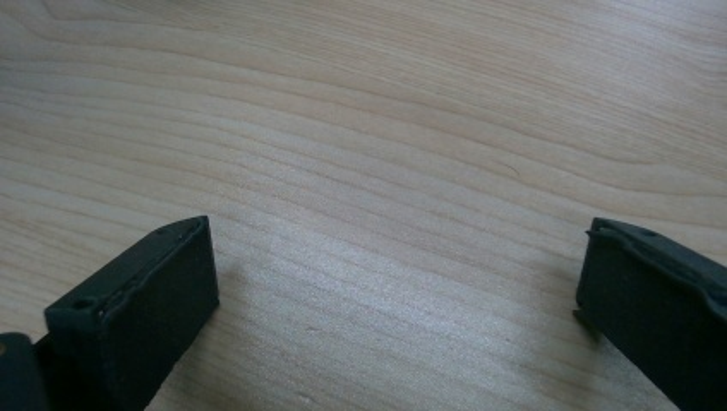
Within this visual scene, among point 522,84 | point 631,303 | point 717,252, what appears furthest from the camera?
point 522,84

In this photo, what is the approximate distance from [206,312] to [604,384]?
9.2 cm

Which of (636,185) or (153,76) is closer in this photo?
(636,185)

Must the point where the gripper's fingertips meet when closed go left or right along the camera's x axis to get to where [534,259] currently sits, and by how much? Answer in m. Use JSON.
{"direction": "right", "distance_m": 0.037}

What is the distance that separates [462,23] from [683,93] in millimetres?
79

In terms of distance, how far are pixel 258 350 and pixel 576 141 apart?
0.365 ft

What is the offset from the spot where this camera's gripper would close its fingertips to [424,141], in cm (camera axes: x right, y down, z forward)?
(1.0, -2.7, 0.5)

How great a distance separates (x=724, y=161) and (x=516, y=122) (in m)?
0.06

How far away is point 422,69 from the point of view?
0.429 feet

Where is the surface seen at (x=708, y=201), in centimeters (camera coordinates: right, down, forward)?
(10.0, -0.1, 10.7)

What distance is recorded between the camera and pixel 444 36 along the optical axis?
13.8 centimetres

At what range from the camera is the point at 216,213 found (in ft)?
0.35

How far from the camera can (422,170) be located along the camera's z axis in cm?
11.2

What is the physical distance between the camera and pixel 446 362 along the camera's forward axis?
0.09 m

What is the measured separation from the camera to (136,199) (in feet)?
0.36

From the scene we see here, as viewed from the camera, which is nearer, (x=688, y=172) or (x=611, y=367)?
(x=611, y=367)

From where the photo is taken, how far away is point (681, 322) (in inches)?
2.36

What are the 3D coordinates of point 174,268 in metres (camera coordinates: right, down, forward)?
(-0.033, 0.011, 0.065)

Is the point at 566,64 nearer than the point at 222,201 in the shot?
No

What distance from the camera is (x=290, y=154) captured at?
0.12 m

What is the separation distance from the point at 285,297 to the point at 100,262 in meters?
0.05

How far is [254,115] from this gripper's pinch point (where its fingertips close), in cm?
5.8

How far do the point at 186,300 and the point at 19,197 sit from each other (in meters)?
0.08

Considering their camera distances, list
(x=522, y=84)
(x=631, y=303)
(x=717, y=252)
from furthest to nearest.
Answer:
1. (x=522, y=84)
2. (x=717, y=252)
3. (x=631, y=303)

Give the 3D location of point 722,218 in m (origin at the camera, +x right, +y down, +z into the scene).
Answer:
(0.102, 0.004, 0.105)

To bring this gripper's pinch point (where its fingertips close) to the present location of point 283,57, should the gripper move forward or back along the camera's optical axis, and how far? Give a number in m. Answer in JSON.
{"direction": "forward", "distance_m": 0.022}

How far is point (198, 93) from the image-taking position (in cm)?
12.7
